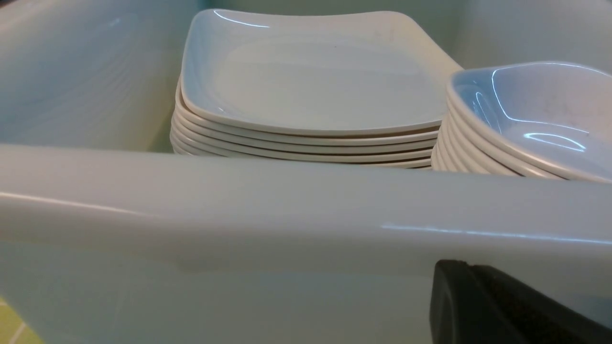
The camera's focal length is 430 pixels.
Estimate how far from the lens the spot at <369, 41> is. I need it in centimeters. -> 44.3 centimeters
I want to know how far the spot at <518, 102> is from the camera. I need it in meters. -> 0.237 meters
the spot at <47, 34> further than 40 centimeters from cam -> no
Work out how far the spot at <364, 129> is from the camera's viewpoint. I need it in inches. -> 11.4 inches
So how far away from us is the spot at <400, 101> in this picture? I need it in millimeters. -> 343 millimeters
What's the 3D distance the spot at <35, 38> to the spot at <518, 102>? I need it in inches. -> 10.8 inches
